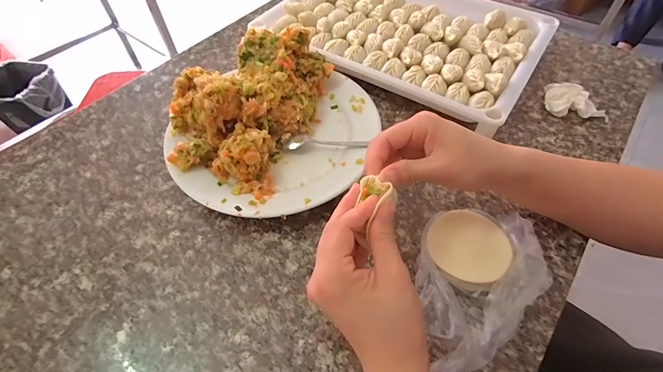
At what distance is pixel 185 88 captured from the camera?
0.405 meters

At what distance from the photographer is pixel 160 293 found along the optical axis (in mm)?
327

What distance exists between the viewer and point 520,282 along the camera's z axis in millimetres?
285

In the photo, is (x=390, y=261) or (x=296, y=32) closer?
(x=390, y=261)

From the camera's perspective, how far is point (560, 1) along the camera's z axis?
1763mm

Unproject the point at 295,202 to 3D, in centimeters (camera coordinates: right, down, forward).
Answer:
(-3.7, 1.7, 36.1)

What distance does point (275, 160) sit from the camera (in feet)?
1.331

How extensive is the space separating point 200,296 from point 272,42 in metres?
0.293

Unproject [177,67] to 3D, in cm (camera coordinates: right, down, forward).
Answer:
(-23.2, -17.9, 53.3)

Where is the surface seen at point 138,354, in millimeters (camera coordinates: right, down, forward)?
(-163, 142, 297)

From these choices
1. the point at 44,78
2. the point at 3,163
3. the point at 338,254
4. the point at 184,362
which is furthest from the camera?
the point at 44,78

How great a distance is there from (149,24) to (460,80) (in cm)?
152.1

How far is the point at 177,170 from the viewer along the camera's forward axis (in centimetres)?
37.9

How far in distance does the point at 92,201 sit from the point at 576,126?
583 millimetres

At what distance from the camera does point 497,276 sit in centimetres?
30.7

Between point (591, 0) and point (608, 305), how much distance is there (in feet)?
5.392

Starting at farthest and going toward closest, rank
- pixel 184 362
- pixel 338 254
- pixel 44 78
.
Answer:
pixel 44 78
pixel 184 362
pixel 338 254

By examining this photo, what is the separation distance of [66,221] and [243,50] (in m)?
0.271

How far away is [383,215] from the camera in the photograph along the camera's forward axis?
25.9cm

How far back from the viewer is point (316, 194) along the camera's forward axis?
365mm

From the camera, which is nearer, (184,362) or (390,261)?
(390,261)

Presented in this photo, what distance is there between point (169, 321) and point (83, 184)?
0.208 m

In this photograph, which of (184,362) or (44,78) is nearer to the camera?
(184,362)
